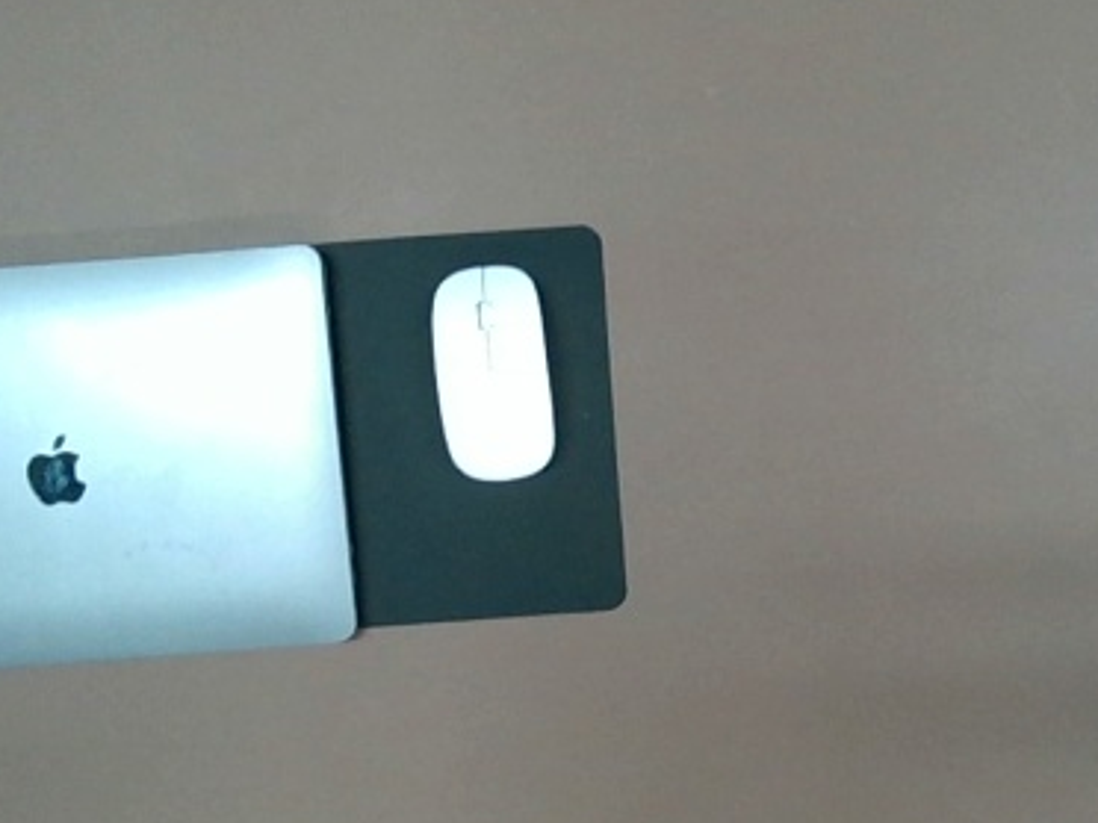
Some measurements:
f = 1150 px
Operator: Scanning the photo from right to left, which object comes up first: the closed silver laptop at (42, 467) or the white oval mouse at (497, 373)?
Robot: the white oval mouse
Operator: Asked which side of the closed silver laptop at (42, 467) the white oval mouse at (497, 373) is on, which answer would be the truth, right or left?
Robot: right
